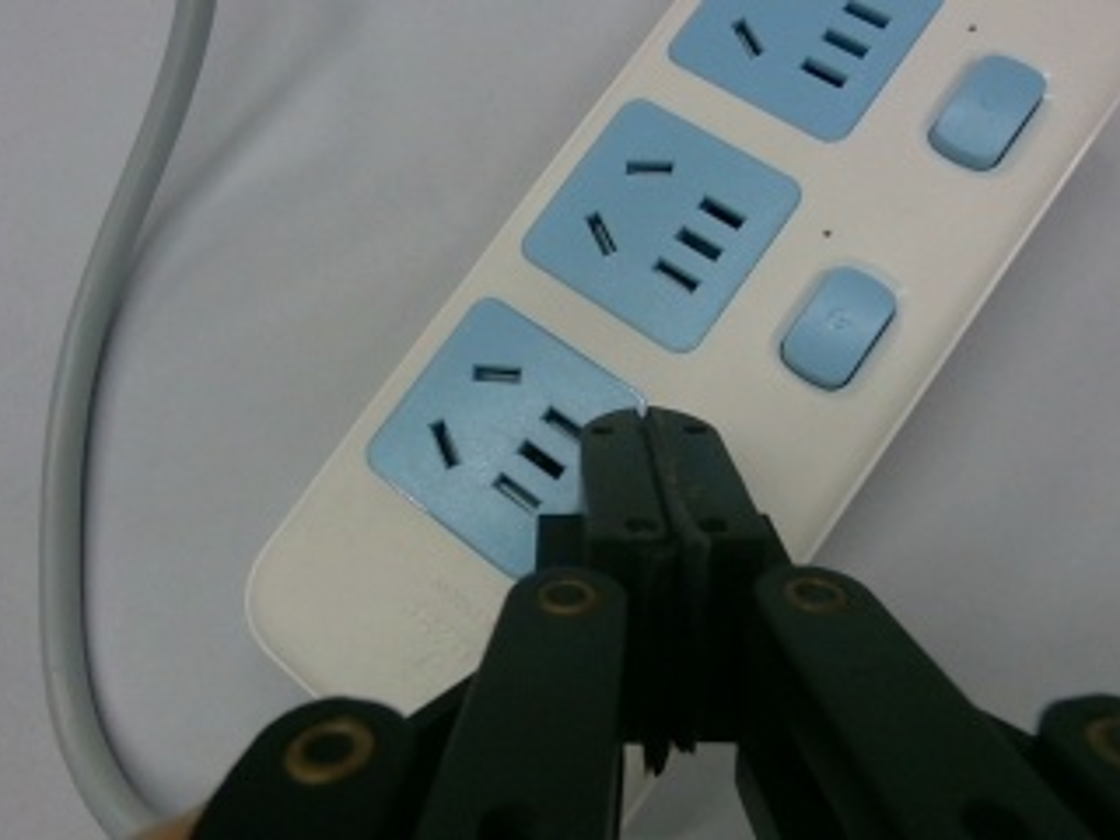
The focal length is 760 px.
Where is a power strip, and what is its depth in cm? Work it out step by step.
Position in the image: (736, 271)
Edges: (530, 196), (877, 457)
Span in pixels = √((877 − 530)² + (457 − 196)²) = 434 px
Physical span ≈ 6.9 cm
Distance from the camera = focal length × physical span / span in pixels = 760 × 6.9 / 434 = 12.1 cm
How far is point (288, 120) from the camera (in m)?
0.18
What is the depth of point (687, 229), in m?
0.12
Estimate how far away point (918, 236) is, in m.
0.12
